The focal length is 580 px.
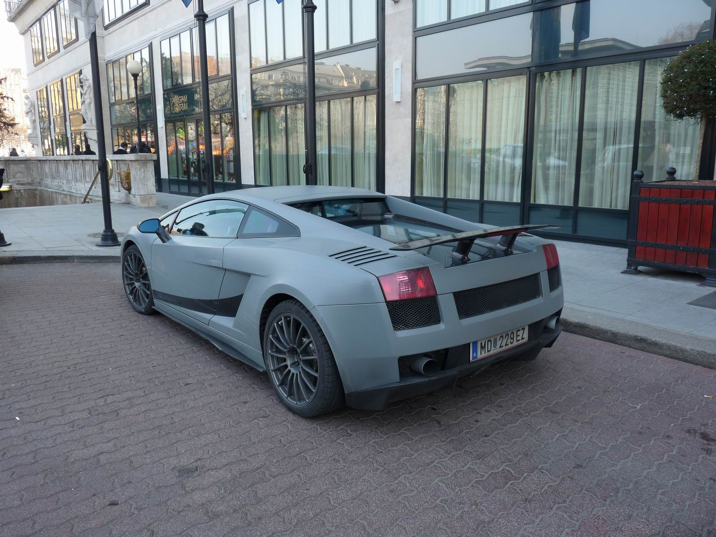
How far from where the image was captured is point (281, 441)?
337 centimetres

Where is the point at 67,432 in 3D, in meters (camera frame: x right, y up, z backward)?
(-1.75, -0.99, -3.47)

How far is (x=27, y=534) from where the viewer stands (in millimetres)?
2529

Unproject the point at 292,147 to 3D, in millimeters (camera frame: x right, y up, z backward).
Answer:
(-2002, 3697, -17641)

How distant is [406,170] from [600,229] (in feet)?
16.7

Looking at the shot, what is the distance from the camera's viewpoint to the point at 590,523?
259 cm

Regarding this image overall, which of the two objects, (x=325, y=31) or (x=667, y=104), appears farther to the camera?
(x=325, y=31)

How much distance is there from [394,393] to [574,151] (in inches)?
334

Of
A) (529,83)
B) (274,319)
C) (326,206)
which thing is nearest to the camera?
(274,319)

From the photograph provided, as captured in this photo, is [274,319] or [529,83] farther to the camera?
[529,83]

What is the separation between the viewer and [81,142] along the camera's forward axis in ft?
118

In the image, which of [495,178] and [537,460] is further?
[495,178]

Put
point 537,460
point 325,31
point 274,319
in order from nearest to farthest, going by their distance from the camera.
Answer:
point 537,460 → point 274,319 → point 325,31

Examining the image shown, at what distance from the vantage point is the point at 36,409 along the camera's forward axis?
3.79m

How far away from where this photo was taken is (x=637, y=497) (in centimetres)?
280

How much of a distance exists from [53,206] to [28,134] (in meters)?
34.0

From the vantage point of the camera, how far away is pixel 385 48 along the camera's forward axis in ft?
45.2

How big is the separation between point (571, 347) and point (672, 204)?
10.3 feet

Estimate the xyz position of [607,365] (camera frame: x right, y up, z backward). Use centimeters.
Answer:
(200, -78, -463)

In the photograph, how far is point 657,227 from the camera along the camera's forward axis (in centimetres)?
719

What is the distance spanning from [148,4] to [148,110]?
14.5 feet

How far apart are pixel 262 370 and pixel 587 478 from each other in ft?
7.12

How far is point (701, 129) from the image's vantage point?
24.9 ft
